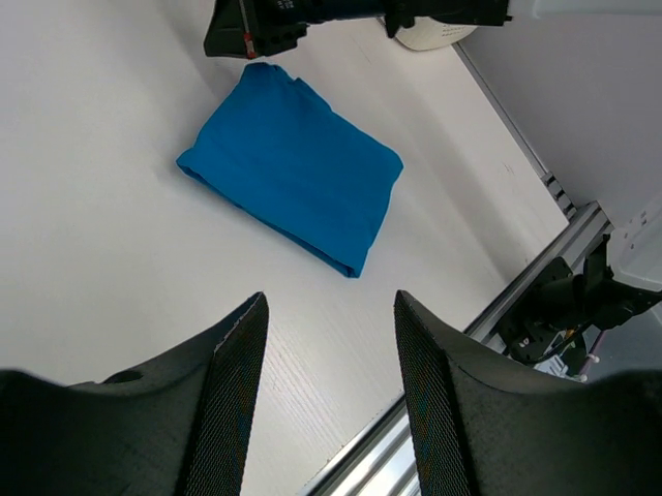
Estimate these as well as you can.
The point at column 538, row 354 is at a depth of 50.3 cm.
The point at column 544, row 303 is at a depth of 52.1 cm.
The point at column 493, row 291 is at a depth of 52.5 cm.
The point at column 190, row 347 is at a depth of 9.3 cm.
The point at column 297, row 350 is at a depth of 36.9 cm.
